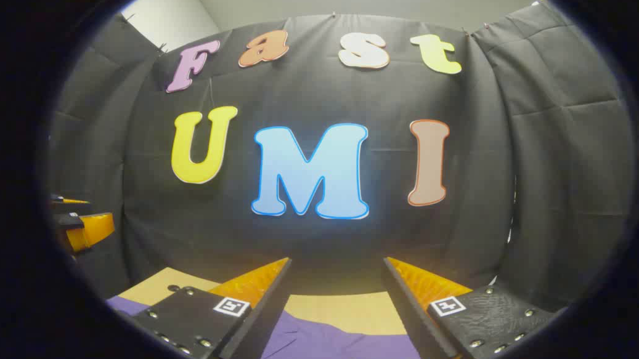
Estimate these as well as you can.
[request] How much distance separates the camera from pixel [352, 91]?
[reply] 599 millimetres.
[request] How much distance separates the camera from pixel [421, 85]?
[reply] 585 millimetres.
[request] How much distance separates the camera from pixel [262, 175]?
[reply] 575 millimetres.
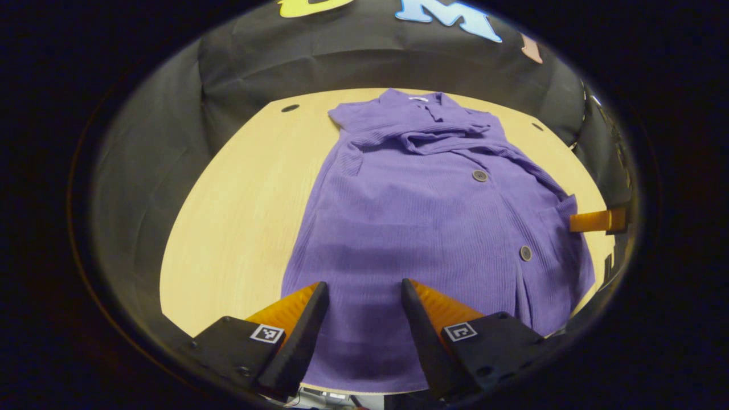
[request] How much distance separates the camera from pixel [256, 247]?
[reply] 189 millimetres.
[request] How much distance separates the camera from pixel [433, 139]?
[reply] 268 millimetres.
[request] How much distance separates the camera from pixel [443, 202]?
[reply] 203 millimetres.
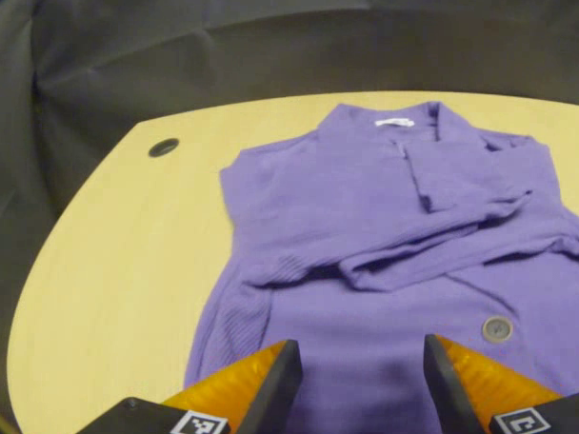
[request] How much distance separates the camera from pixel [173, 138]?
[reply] 512 millimetres.
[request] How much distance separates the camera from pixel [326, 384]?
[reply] 164 millimetres.
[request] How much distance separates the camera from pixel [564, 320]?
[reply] 147 millimetres.
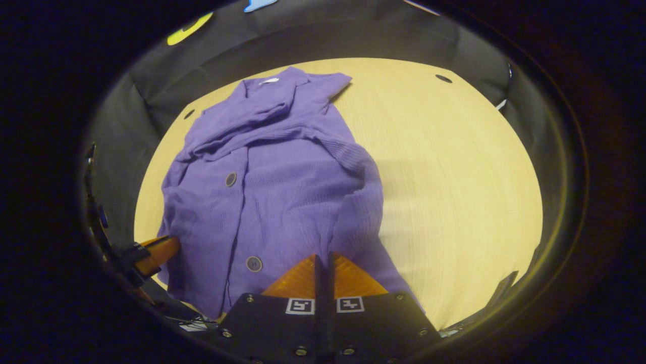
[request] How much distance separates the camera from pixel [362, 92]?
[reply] 259 millimetres.
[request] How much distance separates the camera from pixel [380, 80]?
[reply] 280 millimetres.
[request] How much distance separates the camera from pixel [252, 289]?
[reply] 121 millimetres.
